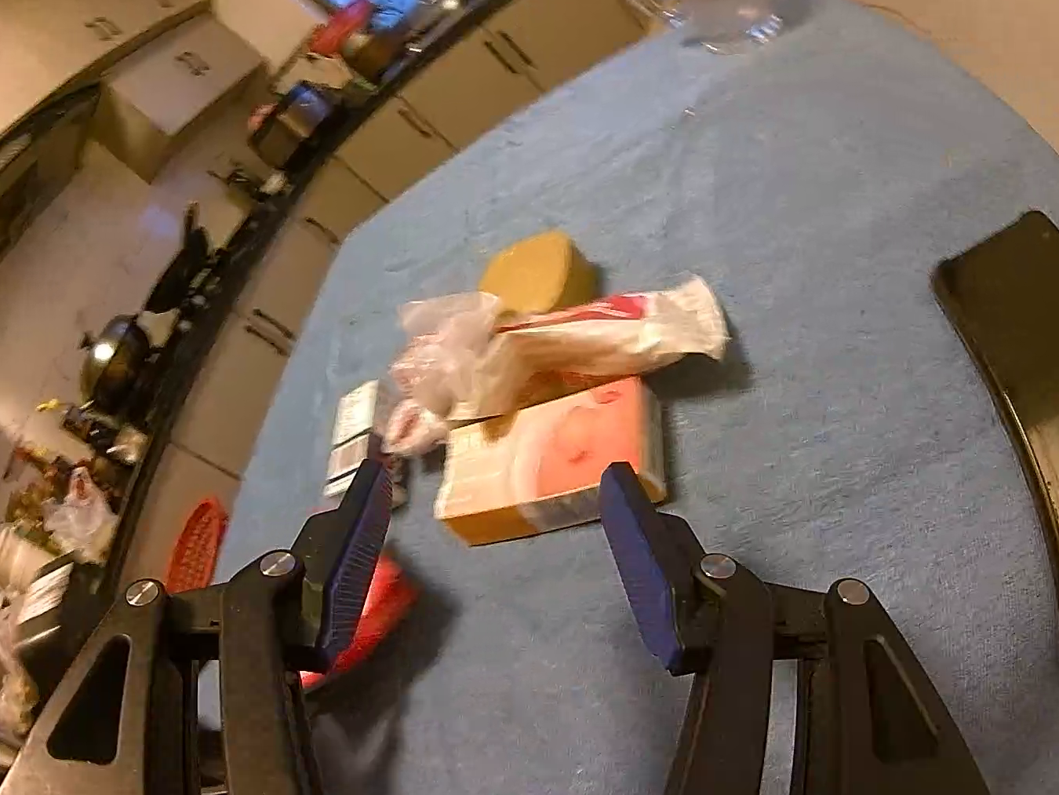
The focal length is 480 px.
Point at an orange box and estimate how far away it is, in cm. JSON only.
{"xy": [555, 462], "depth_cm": 19.0}
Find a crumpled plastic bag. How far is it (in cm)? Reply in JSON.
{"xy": [445, 360], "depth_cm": 22.5}
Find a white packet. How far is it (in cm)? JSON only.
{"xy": [625, 324], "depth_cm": 18.9}
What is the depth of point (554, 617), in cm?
17.2
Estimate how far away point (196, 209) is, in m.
1.060
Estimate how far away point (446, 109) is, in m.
1.411
